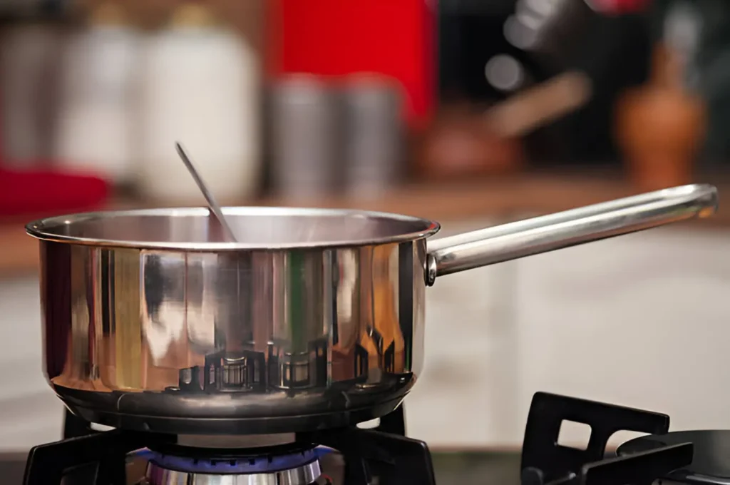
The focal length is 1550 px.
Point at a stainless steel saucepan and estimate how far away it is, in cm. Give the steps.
Location: (271, 307)
Opposite edges: (47, 343), (716, 205)
Size in pixels = sqrt((716 - 47)**2 + (343 - 205)**2) = 683 px
Real size ~ 29.0 cm
Distance = focal length * real size / size in pixels = 1550 * 29.0 / 683 = 65.8 cm
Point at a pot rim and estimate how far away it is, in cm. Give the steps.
Location: (63, 220)
Opposite edges: (26, 230), (440, 226)
Size in pixels = sqrt((440 - 26)**2 + (230 - 226)**2) = 414 px
Real size ~ 18.8 cm
Distance = focal length * real size / size in pixels = 1550 * 18.8 / 414 = 70.4 cm
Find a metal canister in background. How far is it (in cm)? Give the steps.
Location: (304, 138)
Opposite edges: (302, 74), (305, 197)
Size in pixels = sqrt((305 - 302)**2 + (197 - 74)**2) = 123 px
Real size ~ 12.5 cm
Distance = focal length * real size / size in pixels = 1550 * 12.5 / 123 = 157.5 cm
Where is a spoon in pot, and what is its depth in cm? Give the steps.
Location: (206, 192)
Opposite edges: (175, 142), (234, 242)
Size in pixels = sqrt((234 - 175)**2 + (242 - 142)**2) = 116 px
Real size ~ 5.6 cm
Distance = focal length * real size / size in pixels = 1550 * 5.6 / 116 = 74.8 cm
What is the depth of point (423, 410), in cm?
156.1
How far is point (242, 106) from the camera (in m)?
1.515
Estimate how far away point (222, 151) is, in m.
1.494
